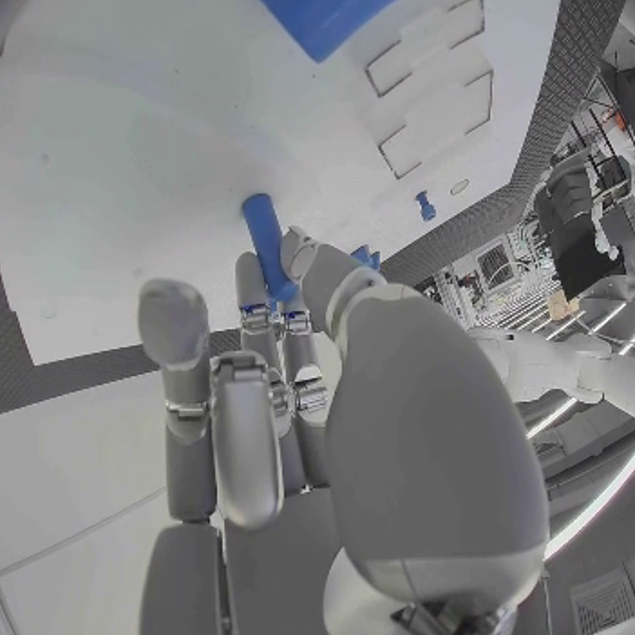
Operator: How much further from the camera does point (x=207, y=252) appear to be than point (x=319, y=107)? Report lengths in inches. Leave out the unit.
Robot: 2.3
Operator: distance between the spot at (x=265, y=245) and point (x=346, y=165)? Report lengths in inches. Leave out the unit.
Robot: 2.6
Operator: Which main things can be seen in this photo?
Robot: A robot hand, blue objects, a white tabletop, a robot arm and bright strip lights
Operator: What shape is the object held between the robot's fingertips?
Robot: It is roughly a long, narrow cylinder.
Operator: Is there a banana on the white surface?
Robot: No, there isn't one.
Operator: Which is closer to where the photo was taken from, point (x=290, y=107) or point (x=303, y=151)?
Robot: point (x=290, y=107)
